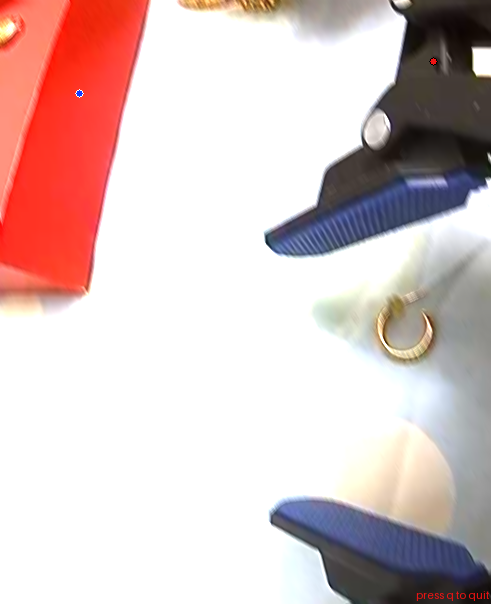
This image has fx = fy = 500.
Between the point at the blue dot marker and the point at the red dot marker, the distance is 6 inches.
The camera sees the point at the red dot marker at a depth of 3 inches.
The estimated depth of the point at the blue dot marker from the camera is 7 inches.
